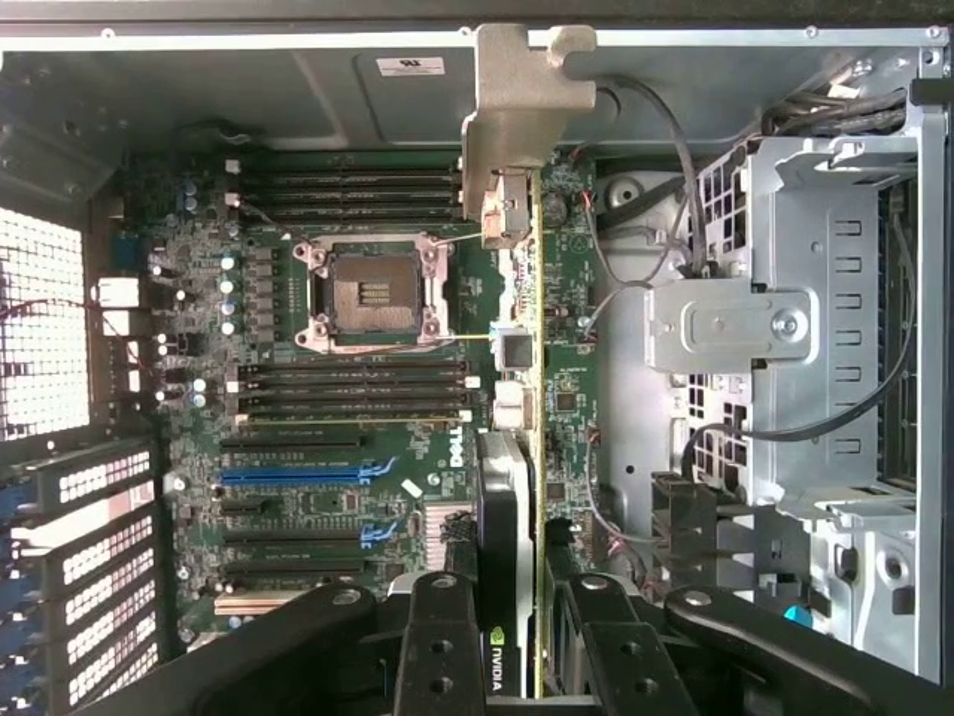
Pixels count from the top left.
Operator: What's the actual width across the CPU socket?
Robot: 87 mm wide.
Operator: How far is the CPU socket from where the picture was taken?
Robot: 377 mm or so.
